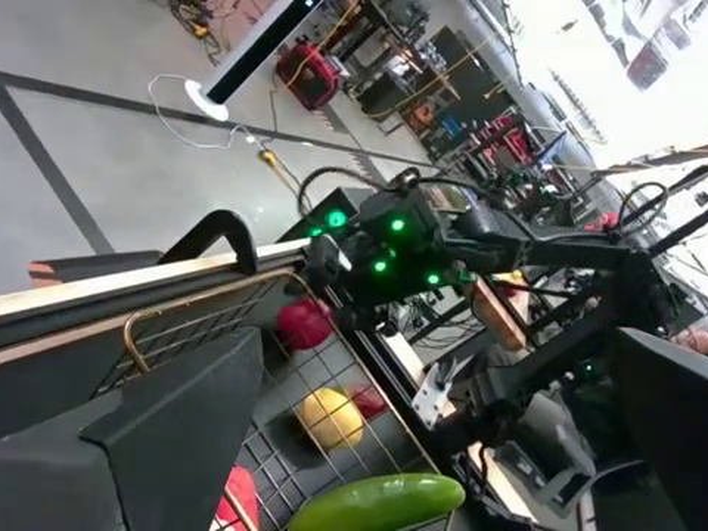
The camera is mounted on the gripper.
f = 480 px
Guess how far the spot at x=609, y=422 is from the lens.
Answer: I'd say 170cm.
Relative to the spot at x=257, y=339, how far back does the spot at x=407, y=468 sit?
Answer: That's about 54cm.
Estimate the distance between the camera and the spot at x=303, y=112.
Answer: About 411cm.
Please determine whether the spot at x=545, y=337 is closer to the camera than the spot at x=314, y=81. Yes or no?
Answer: Yes
